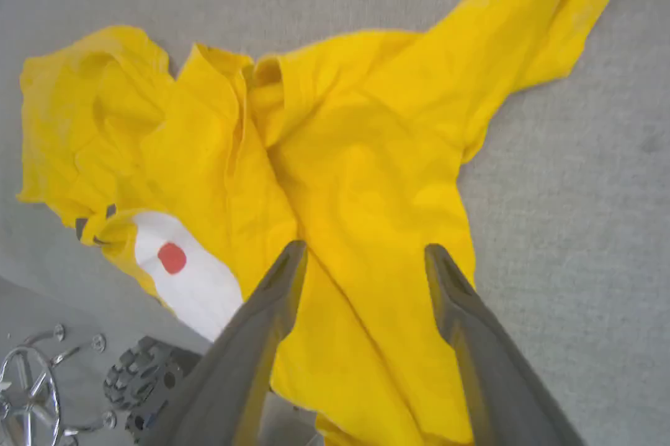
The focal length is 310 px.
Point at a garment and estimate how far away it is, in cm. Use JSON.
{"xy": [358, 173], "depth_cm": 14.5}
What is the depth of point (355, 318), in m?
0.15
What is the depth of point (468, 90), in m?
0.12
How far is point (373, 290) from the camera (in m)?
0.15
